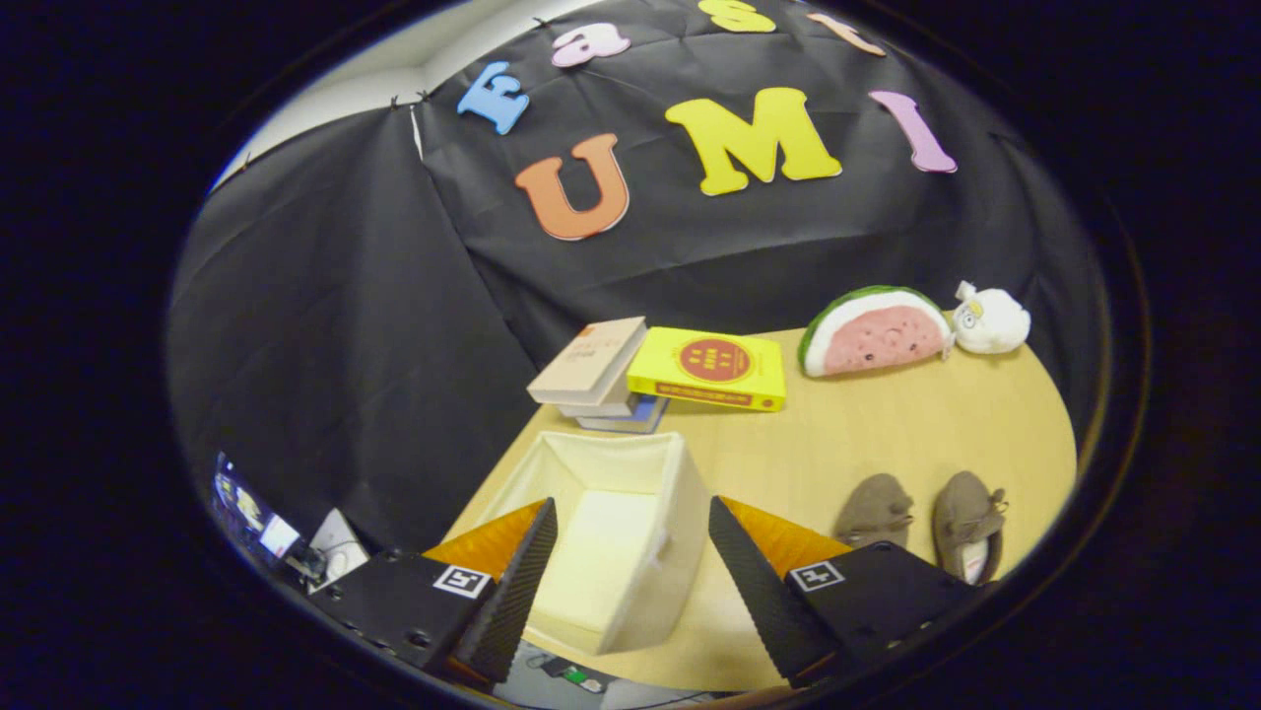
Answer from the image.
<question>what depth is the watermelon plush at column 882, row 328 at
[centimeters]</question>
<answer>Somewhere near 41 cm.</answer>
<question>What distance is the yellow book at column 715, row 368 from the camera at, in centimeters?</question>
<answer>The yellow book at column 715, row 368 sits about 52 cm away.</answer>
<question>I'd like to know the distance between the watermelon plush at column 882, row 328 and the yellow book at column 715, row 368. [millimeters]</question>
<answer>~306 mm</answer>
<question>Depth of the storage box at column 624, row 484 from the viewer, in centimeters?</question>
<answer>Maybe 38 cm.</answer>
